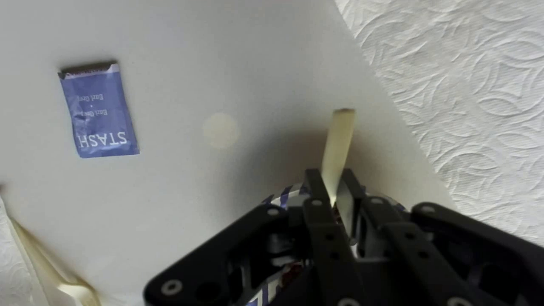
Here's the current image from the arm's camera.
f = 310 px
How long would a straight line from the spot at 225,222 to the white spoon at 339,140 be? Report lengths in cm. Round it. They're about 16 cm apart.
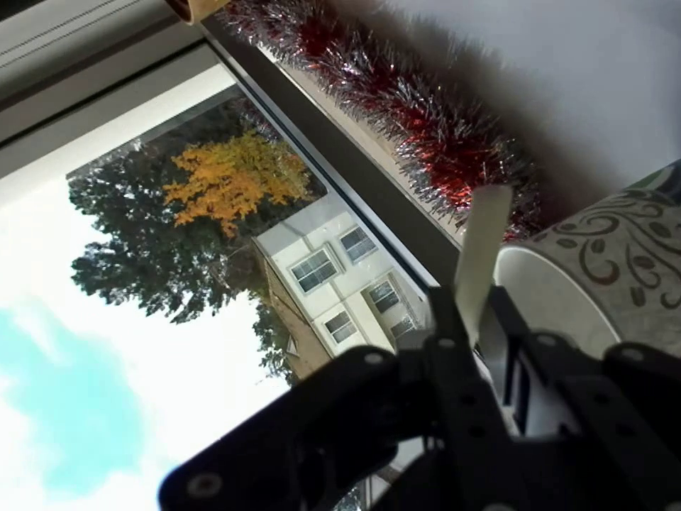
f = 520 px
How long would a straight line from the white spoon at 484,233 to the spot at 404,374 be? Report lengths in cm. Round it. They're about 5 cm apart.
